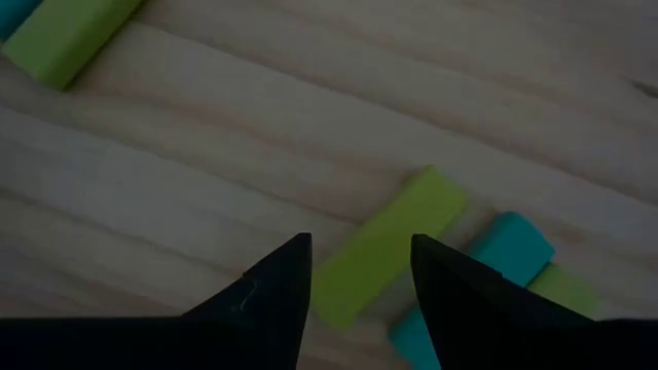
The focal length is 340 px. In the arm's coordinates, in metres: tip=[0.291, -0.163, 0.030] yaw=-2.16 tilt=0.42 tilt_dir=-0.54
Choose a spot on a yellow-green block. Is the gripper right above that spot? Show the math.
Yellow-green block: at (388, 247)
Going straight down, the gripper lands at: (359, 236)
Error right in the image ≈ 0.011 m
Error up in the image ≈ -0.004 m
Image right, in the arm's axes = (cos(yaw), sin(yaw)) = (cos(-2.16), sin(-2.16)) = (-0.556, -0.831)
Image up, in the arm's axes = (-sin(yaw), cos(yaw)) = (0.831, -0.556)
Move = error right × image right + error up × image up = 0.011 × (-0.556, -0.831) + (-0.004) × (0.831, -0.556) = (-0.009, -0.007) m
Target = tip + move = (0.291, -0.163) + (-0.009, -0.007) = (0.282, -0.170) m
Distance to move = √((-0.009)² + (-0.007)²) = 0.011 m
Lined up (within 0.02 m)? 0.011 < 0.02, so yes
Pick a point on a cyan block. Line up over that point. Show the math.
Cyan block: at (512, 247)
Going straight down, the gripper lands at: (359, 236)
Error right in the image ≈ 0.061 m
Error up in the image ≈ -0.004 m
Image right, in the arm's axes = (cos(yaw), sin(yaw)) = (cos(-2.16), sin(-2.16)) = (-0.556, -0.831)
Image up, in the arm's axes = (-sin(yaw), cos(yaw)) = (0.831, -0.556)
Move = error right × image right + error up × image up = 0.061 × (-0.556, -0.831) + (-0.004) × (0.831, -0.556) = (-0.037, -0.048) m
Target = tip + move = (0.291, -0.163) + (-0.037, -0.048) = (0.254, -0.211) m
Distance to move = √((-0.037)² + (-0.048)²) = 0.061 m
Already lined up (within 0.02 m)? 0.061 ≥ 0.02, so no
